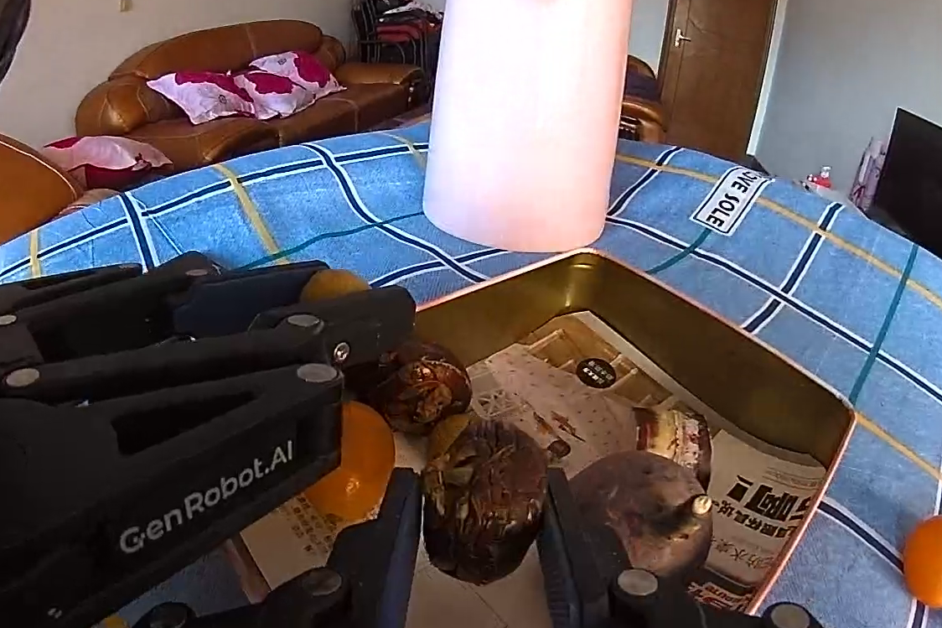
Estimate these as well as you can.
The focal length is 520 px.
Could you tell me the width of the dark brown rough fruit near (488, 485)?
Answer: 23 millimetres
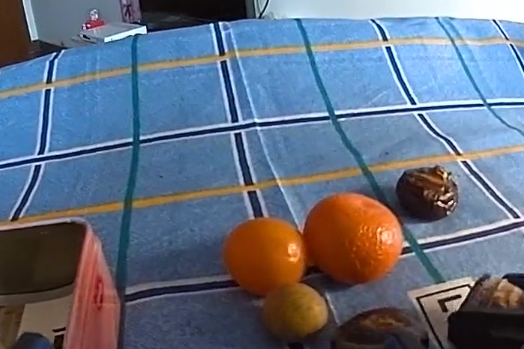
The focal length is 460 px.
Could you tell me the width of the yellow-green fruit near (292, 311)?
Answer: 27 millimetres
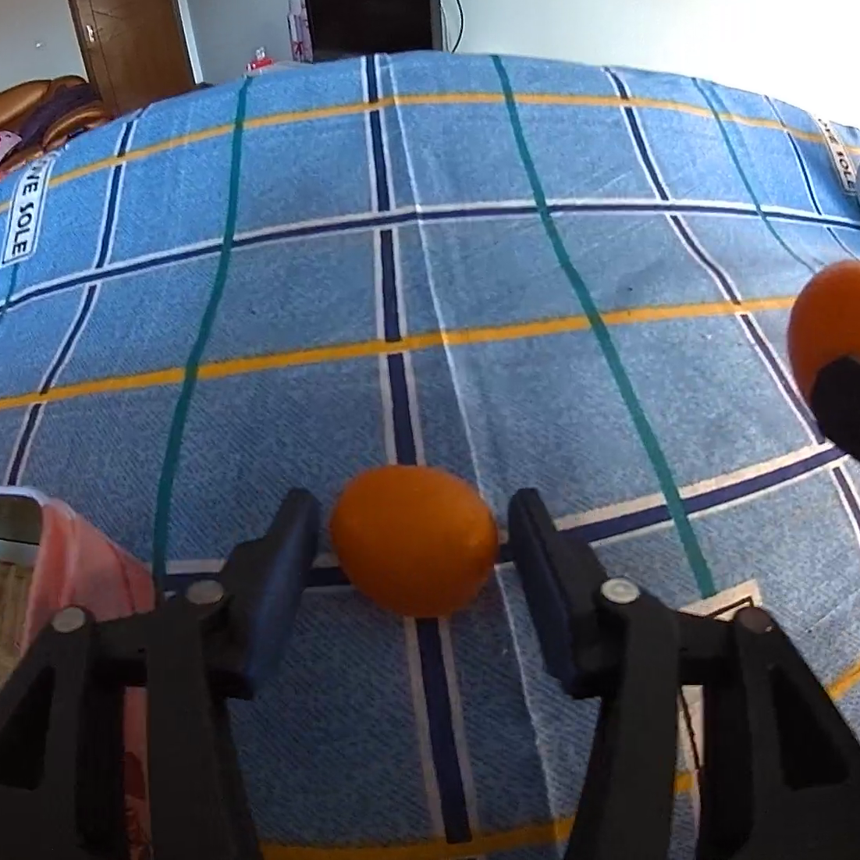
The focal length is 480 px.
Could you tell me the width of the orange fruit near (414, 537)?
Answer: 37 millimetres
